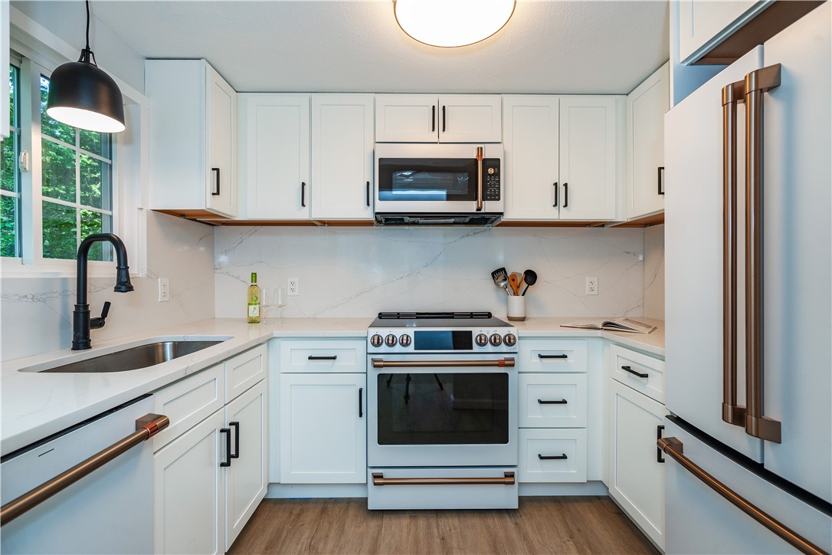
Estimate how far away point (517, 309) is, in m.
2.330
